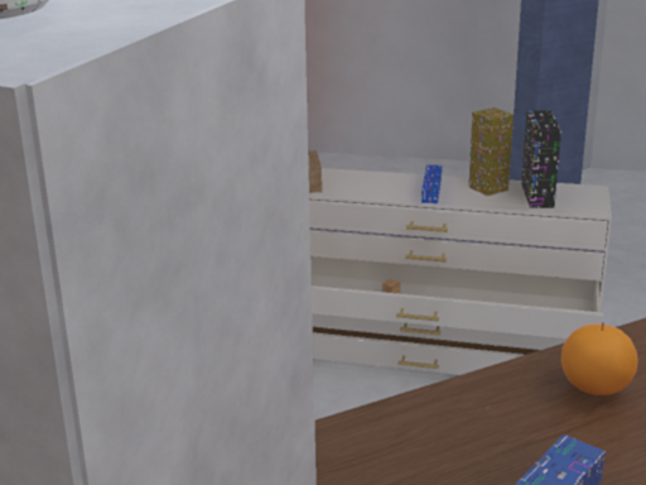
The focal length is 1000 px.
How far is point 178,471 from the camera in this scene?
585mm

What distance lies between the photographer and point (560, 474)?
3.197ft

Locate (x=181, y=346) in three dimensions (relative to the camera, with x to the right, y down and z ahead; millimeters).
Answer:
(-80, 59, 562)

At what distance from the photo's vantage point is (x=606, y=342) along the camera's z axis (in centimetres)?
112.0

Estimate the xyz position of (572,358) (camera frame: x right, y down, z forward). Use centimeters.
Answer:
(27.8, 12.9, 113.3)

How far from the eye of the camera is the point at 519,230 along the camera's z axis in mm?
2474

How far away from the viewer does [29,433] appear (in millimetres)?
495

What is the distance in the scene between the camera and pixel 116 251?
48.8cm

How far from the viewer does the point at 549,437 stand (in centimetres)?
108.7

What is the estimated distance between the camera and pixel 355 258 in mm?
2605

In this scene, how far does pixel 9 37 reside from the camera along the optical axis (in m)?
0.485
